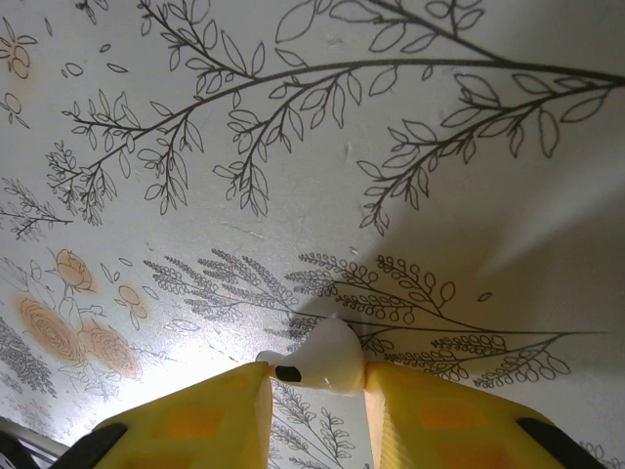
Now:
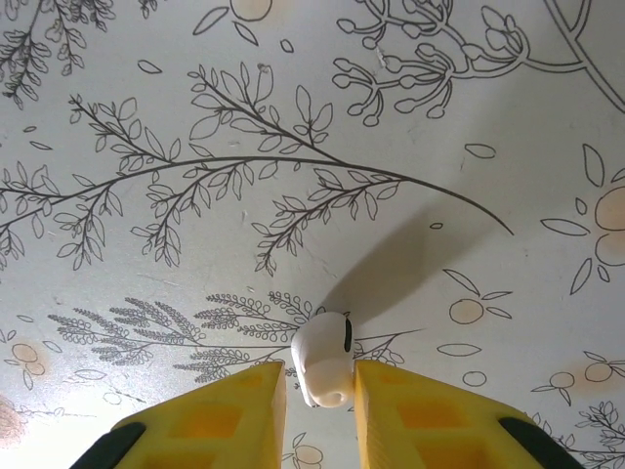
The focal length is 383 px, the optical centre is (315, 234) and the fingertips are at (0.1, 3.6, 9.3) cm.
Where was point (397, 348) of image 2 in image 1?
[561, 352]
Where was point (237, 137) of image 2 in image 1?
[340, 32]
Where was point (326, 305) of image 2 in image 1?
[457, 281]
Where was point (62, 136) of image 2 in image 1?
[135, 53]
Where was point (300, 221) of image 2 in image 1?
[427, 158]
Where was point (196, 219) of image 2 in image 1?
[286, 155]
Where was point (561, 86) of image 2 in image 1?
out of view
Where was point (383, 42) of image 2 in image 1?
out of view
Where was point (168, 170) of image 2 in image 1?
[251, 89]
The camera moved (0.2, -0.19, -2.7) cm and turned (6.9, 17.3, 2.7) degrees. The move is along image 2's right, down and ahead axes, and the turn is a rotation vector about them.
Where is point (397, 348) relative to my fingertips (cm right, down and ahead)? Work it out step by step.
In image 1: (561, 352)
Lens distortion: small
With the camera's turn undone = (561, 352) rotated by (-6.9, -17.3, -2.7) degrees = (432, 377)
Parallax in x = 432 − 397 = 35 px
Pixels from centre = 432 − 315 = 117 px
Depth = (focal length × move right − pixels from centre × move ahead) / parallax = (383 × 0.2 − 117 × (-2.7)) / 35 = (76.6 − (-315.9)) / 35 = 392.5 / 35 = 11.2 cm
Right of the camera = (x − centre x) × depth / focal length = (397 − 315) × 11.2 / 383 = 2.4 cm
Down from the camera = (y − centre y) × depth / focal length = (348 − 234) × 11.2 / 383 = 3.3 cm
From the fingertips = (right, down, depth) − fingertips = (2.4, 3.3, 11.2) − (0.1, 3.6, 9.3) = (2.3, -0.3, 1.9) cm
Between the fingers? no
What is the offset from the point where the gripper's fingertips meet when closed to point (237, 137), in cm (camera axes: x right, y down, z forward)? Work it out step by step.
In image 1: (340, 32)
Lens distortion: small
With the camera's turn undone = (340, 32) rotated by (-6.9, -17.3, -2.7) degrees = (216, 85)
Parallax in y = 85 − 137 = -52 px
Pixels from centre = 85 − 234 = -149 px
Depth = (focal length × move down − pixels from centre × move ahead) / parallax = (383 × (-0.19) − (-149) × (-2.7)) / (-52) = (-72.77 − 402.3) / (-52) = -475.07 / (-52) = 9.1 cm
Right of the camera = (x − centre x) × depth / focal length = (237 − 315) × 9.1 / 383 = -1.9 cm
Down from the camera = (y − centre y) × depth / focal length = (137 − 234) × 9.1 / 383 = -2.3 cm
From the fingertips = (right, down, depth) − fingertips = (-1.9, -2.3, 9.1) − (0.1, 3.6, 9.3) = (-2.0, -5.9, -0.2) cm
Between the fingers? no
